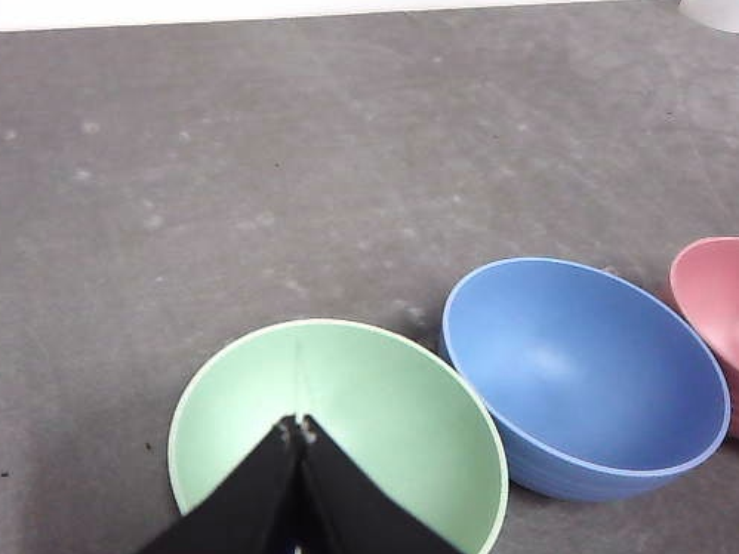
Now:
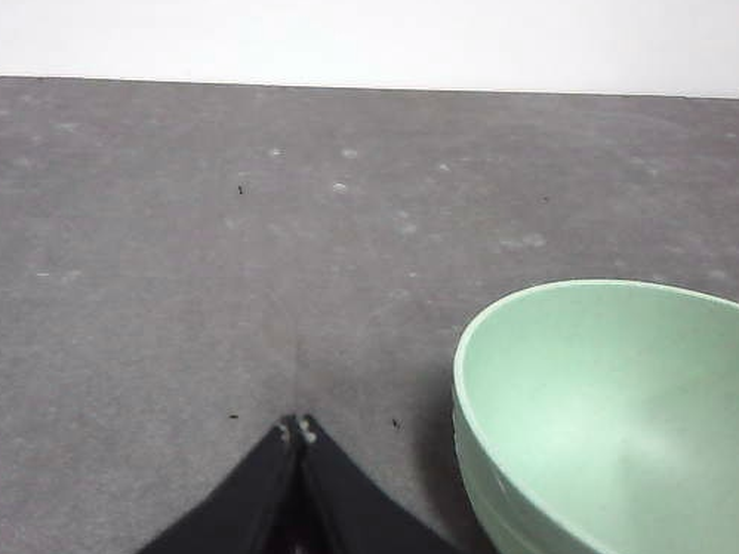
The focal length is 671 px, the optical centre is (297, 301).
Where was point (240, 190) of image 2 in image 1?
out of view
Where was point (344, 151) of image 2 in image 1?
[84, 125]
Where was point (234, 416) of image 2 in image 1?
[5, 475]
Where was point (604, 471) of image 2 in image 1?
hidden
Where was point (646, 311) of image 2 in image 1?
[321, 340]
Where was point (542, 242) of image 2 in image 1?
[272, 219]
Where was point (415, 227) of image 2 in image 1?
[160, 219]
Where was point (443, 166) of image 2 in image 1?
[184, 134]
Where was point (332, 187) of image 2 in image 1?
[76, 177]
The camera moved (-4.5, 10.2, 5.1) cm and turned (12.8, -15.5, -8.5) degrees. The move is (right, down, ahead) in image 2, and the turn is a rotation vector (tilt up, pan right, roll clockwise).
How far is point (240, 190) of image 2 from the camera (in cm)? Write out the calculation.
In image 1: out of view, so can't triangulate
Estimated depth ≈ 51.2 cm
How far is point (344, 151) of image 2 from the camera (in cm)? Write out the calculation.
In image 1: (84, 125)
Lens distortion: small
Corrected for the turn = (84, 125) rotated by (-12.8, 15.5, 8.5) degrees = (291, 269)
Parallax in y = 269 - 151 = 118 px
Pixels from centre = 269 - 301 = -32 px
Depth = (focal length × move down - pixels from centre × move ahead) / parallax = (671 × 10.2 - (-32) × 5.1) / 118 = (6844.2 - (-163.2)) / 118 = 7007.4 / 118 = 59.4 cm
